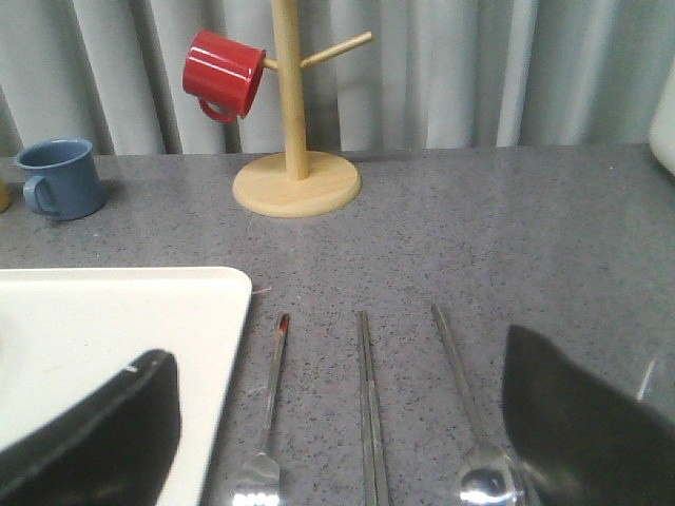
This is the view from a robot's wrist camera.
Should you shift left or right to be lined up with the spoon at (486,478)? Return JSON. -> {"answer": "right"}
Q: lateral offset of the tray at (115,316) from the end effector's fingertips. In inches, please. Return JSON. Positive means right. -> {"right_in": -7.2}
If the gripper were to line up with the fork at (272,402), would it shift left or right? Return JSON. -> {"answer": "left"}
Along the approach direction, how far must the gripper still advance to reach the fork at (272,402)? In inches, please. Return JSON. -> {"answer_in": 7.5}
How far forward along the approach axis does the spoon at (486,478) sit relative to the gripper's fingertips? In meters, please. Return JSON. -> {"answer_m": 0.137}
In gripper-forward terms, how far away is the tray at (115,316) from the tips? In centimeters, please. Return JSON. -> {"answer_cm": 27.6}
